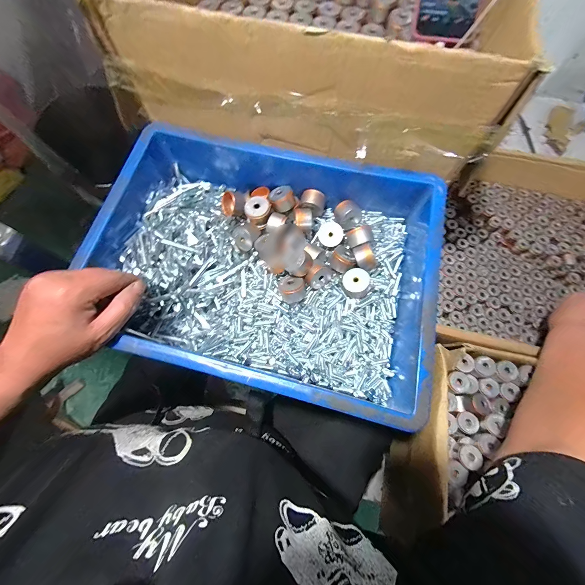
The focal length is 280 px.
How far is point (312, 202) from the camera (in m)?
0.390
